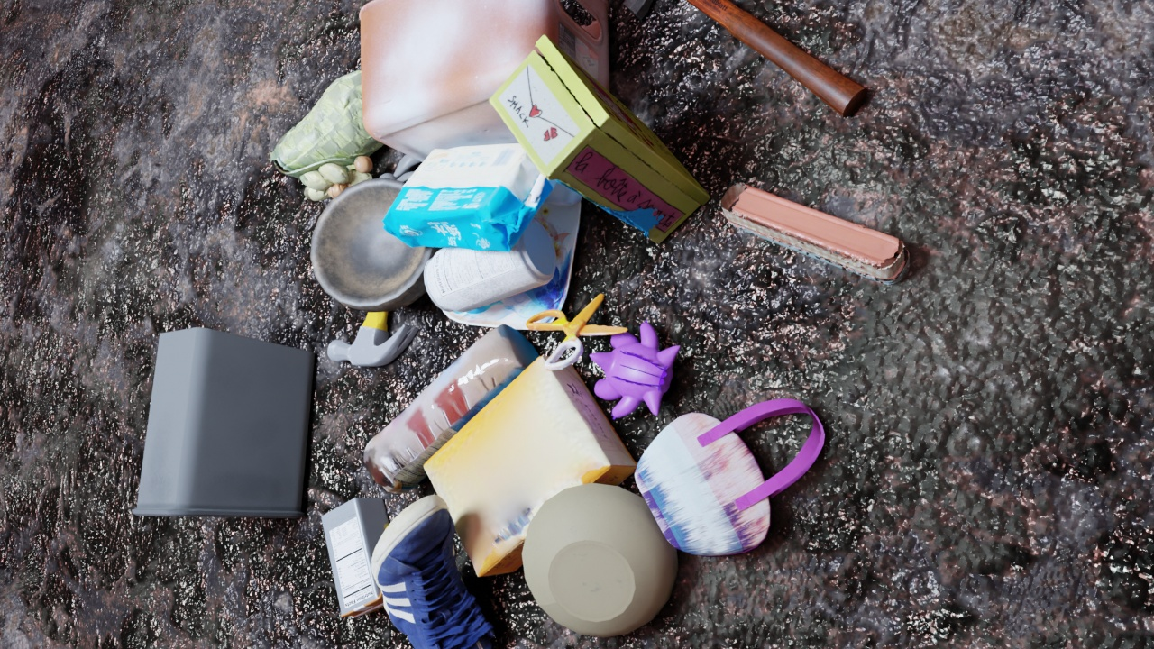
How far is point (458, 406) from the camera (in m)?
0.898
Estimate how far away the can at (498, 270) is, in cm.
91.9
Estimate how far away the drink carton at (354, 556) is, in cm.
98.7
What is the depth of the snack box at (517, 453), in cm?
86.9
